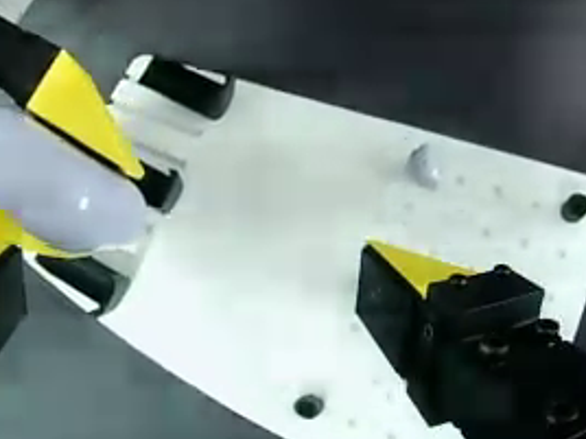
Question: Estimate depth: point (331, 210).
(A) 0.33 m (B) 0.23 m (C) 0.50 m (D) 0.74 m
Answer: (B)

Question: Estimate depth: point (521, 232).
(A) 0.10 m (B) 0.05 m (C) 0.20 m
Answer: (C)

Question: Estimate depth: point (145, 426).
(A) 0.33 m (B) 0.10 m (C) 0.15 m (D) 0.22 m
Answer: (D)

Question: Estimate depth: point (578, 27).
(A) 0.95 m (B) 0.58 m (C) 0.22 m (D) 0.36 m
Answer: (C)

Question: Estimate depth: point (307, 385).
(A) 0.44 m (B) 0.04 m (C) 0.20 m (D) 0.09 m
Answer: (C)

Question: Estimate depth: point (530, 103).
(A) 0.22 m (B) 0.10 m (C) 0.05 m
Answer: (A)

